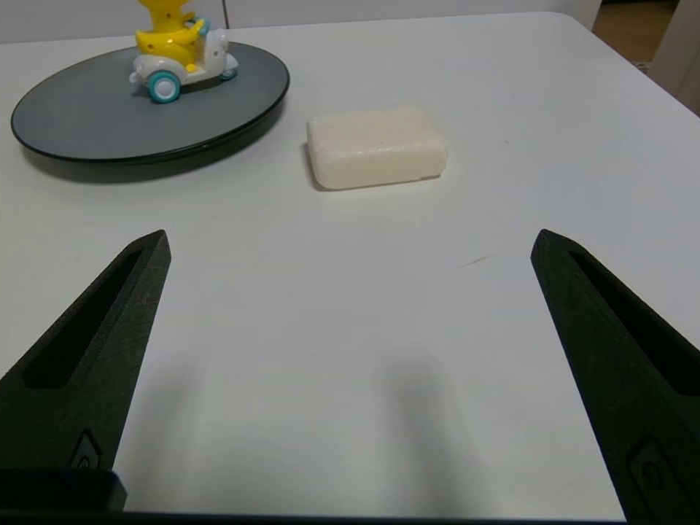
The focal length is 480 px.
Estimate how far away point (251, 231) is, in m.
0.312
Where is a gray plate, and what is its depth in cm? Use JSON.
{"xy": [89, 119], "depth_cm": 41.2}
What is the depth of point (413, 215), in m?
0.314
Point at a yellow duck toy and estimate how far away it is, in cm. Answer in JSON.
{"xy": [170, 39], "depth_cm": 40.4}
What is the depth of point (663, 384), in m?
0.086
